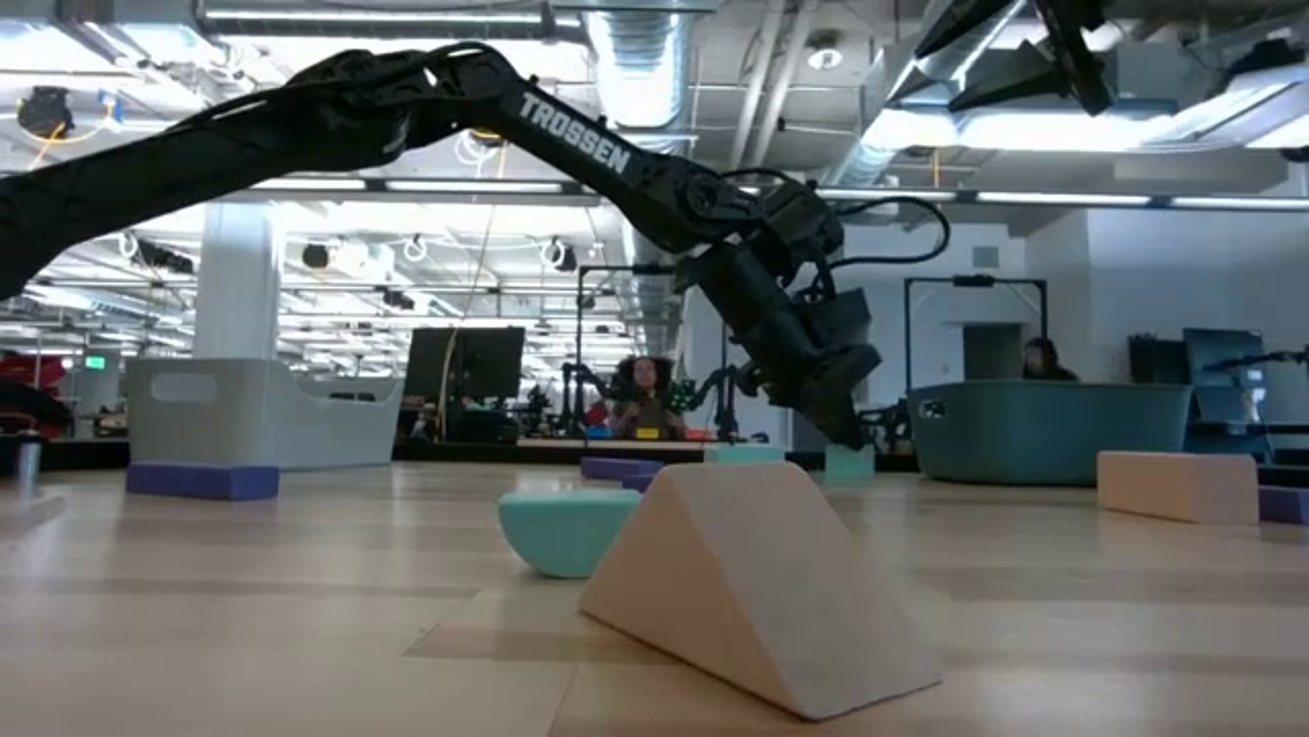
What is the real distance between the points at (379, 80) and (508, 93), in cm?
9.1
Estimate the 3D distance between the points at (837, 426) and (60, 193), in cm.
55.6
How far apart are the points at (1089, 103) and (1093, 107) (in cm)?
0.5
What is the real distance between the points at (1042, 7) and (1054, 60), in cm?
4.0
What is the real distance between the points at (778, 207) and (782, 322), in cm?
10.2
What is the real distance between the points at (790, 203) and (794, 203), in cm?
0.3
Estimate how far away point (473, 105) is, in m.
0.49
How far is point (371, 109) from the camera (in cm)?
43.9
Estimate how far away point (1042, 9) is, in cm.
46.3
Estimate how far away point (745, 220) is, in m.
0.53
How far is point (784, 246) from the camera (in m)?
0.56
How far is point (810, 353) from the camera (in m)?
0.55
